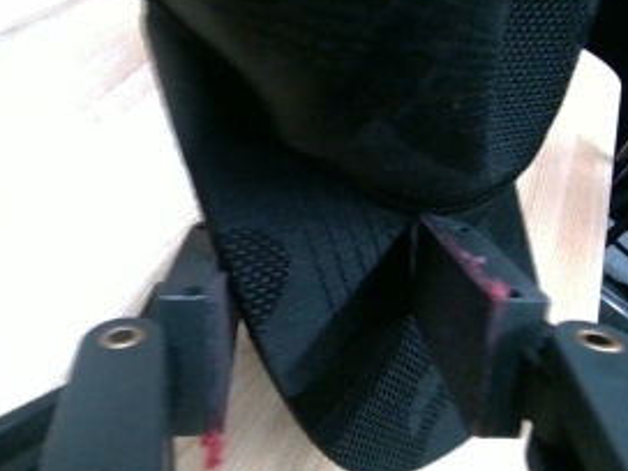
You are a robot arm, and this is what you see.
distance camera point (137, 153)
20.1 cm
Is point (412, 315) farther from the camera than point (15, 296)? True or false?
false
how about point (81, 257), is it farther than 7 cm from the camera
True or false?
true
